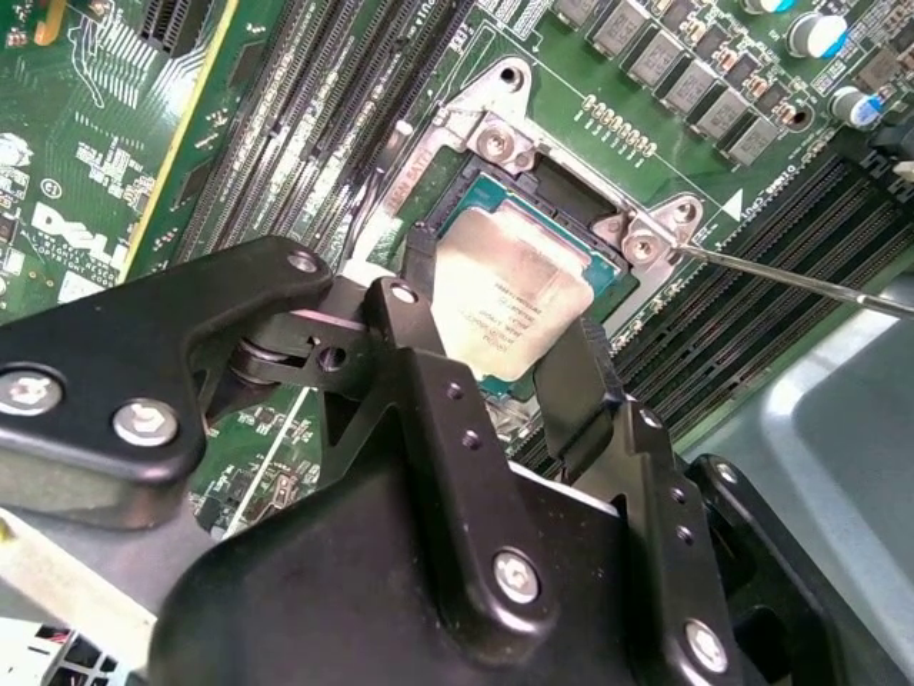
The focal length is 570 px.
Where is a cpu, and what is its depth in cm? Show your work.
Location: (517, 283)
Edges: (442, 223), (560, 335)
Span in the image = sqrt((560 - 442)^2 + (335 - 223)^2) = 163 px
Physical span ≈ 4.5 cm
Distance = focal length * physical span / span in the image = 570 * 4.5 / 163 = 15.7 cm
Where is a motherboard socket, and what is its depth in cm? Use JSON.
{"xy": [493, 143], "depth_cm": 13.2}
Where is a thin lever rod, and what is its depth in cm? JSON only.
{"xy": [800, 279], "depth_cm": 11.0}
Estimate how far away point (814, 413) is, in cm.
16.2
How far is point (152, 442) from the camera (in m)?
0.060
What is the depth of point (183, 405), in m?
0.066
